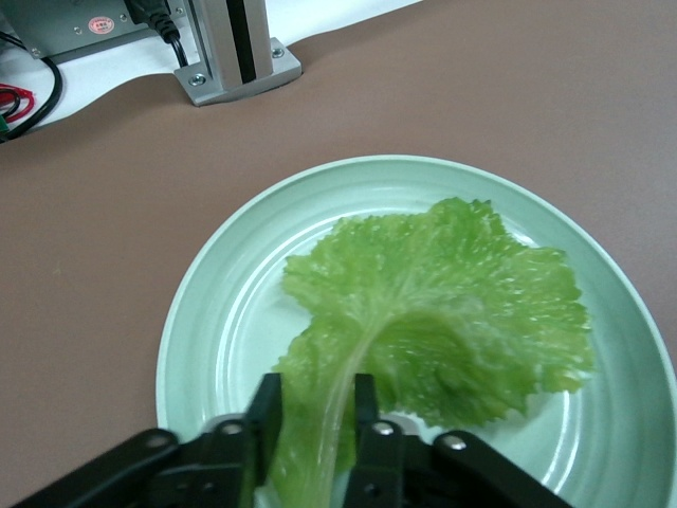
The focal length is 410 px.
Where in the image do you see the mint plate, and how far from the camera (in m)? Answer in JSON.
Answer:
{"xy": [254, 280], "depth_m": 0.193}

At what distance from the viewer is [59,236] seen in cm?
21.6

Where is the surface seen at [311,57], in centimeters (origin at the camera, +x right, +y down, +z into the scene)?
(-2.3, -15.0, 30.4)

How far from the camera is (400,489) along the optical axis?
0.284 ft

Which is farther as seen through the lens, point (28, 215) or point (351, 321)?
point (28, 215)

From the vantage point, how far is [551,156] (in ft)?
0.833

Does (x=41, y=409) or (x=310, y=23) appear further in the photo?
(x=310, y=23)

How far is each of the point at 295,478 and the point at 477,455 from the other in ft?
0.222

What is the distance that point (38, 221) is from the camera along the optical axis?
0.221 metres

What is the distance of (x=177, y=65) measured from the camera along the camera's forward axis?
1.026ft

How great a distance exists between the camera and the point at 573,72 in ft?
0.984

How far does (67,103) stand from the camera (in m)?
0.291

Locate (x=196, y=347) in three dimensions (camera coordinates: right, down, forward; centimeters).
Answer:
(-6.0, 3.6, 16.7)

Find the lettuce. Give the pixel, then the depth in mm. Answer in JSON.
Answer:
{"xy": [444, 308], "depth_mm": 163}

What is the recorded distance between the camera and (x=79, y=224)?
22.0cm

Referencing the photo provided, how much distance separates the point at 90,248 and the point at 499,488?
214 millimetres

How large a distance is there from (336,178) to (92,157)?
0.510 ft

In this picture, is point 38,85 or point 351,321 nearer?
point 351,321

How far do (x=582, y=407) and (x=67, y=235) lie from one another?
261 mm
